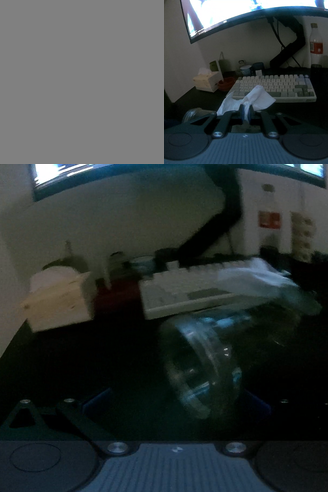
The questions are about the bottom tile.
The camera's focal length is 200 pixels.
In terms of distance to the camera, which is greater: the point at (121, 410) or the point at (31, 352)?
The point at (31, 352)
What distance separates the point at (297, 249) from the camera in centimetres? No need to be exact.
47 cm
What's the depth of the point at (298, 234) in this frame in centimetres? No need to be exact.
44 cm
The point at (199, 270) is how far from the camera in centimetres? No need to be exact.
42 cm
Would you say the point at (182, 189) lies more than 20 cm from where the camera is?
Yep
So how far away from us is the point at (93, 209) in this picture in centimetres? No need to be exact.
46 cm
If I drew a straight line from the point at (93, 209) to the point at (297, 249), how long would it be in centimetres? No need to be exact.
60 cm
